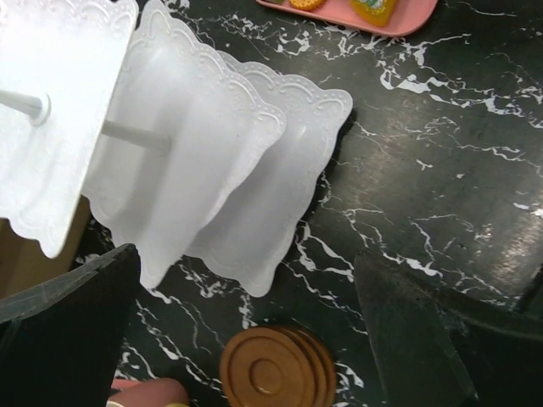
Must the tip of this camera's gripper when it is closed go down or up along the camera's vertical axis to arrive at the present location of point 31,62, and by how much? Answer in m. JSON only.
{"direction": "up", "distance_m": 0.111}

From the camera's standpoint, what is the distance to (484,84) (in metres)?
0.366

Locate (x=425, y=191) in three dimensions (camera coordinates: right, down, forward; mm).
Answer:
(155, -12, 379)

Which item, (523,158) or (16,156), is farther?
(523,158)

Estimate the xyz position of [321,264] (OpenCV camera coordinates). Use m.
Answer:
(0.055, 0.068, 0.413)

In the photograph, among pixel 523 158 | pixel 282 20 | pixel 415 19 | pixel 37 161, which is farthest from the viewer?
pixel 282 20

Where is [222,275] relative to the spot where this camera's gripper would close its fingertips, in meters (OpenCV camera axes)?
(-0.048, 0.066, 0.285)

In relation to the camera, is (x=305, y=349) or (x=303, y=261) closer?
(x=305, y=349)

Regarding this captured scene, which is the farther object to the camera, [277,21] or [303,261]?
[277,21]

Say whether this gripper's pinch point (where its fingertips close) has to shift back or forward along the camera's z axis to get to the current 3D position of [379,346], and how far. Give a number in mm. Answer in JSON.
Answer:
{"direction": "back", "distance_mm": 28}

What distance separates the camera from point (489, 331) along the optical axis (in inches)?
2.67

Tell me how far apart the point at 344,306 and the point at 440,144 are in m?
0.195

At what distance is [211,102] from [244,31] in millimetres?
197

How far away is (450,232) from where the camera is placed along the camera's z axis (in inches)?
14.54

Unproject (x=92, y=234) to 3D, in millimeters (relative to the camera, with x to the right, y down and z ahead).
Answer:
(-268, 46, 534)

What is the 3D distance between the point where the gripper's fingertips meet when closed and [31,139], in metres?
0.173

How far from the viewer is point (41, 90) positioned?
223 millimetres

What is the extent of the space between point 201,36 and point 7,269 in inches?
15.21

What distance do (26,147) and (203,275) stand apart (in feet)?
0.920

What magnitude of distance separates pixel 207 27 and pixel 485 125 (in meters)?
0.353

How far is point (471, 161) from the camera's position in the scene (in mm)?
366

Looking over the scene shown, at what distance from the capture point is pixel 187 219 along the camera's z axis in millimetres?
313

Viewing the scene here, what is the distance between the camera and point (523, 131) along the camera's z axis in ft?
1.158

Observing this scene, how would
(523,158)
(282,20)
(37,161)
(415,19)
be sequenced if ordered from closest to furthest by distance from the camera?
(37,161) < (523,158) < (415,19) < (282,20)

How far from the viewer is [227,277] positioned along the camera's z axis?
1.409ft

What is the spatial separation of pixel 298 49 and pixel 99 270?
39.4 centimetres

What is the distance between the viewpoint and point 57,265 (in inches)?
19.92
